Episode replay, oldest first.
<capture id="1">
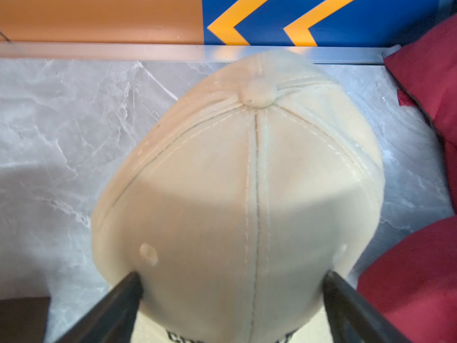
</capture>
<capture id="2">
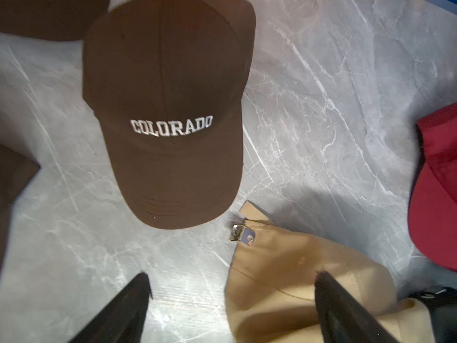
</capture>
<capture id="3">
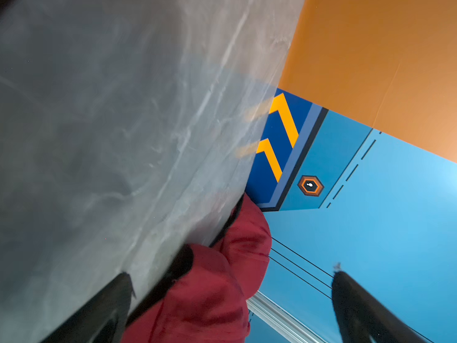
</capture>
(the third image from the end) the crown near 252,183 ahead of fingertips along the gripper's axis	0.6 centimetres
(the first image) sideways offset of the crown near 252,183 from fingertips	0.7 centimetres to the right
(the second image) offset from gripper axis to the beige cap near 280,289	4.6 centimetres to the right / 10.8 centimetres down
